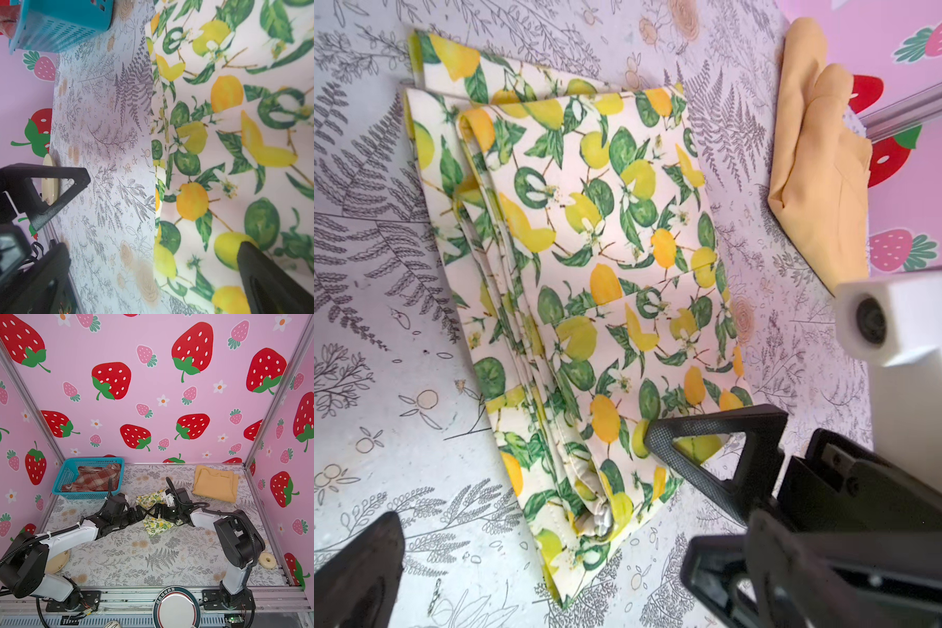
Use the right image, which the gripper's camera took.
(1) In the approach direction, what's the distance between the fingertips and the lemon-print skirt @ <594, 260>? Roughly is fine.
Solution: 5 inches
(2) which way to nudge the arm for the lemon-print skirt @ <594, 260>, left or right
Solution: right
